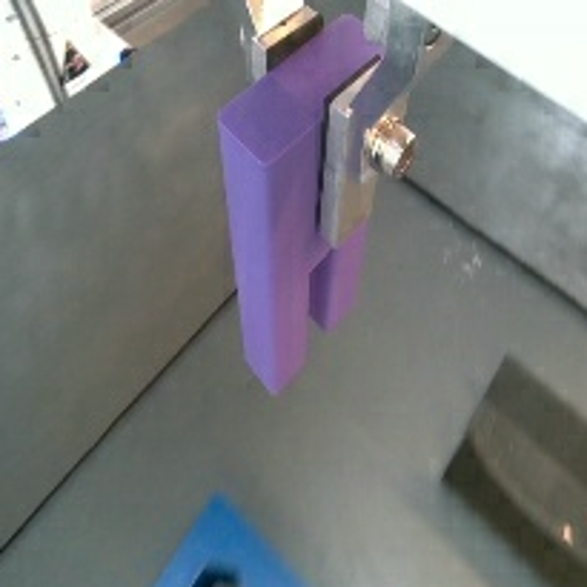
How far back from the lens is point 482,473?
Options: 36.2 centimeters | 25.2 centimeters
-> 36.2 centimeters
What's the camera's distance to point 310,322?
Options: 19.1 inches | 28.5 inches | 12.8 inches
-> 19.1 inches
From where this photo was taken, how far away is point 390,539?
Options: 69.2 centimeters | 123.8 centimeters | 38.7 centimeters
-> 38.7 centimeters
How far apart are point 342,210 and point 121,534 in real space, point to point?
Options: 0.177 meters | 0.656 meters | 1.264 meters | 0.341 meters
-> 0.341 meters
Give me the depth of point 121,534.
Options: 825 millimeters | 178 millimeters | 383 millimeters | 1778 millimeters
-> 383 millimeters
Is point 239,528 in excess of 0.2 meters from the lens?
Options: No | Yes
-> Yes
